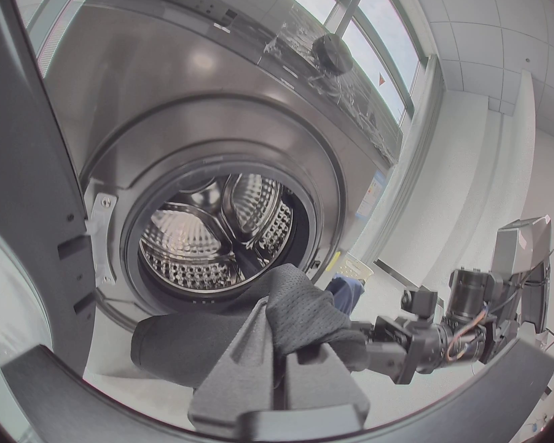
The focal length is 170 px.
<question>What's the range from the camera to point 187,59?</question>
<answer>11.1 cm</answer>
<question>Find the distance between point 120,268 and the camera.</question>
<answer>17.8 cm</answer>
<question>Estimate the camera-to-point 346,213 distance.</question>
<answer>34.4 cm</answer>
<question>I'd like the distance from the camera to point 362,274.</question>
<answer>89.9 cm</answer>
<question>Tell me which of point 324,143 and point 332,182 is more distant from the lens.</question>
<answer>Point 332,182</answer>
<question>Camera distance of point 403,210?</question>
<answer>196.4 cm</answer>
